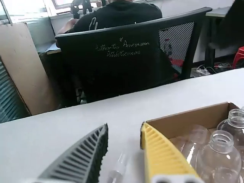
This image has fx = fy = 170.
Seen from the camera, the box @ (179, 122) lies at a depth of 31.7 centimetres.
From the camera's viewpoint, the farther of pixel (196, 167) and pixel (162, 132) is pixel (162, 132).
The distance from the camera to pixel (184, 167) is 8.3 centimetres.
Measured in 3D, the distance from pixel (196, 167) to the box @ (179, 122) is 8.0 centimetres.
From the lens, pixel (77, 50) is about 56.0 centimetres away.
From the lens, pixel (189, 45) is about 61.7 centimetres away.
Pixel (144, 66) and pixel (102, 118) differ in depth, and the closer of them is pixel (102, 118).
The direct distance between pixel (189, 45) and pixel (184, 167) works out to 60.9 centimetres.
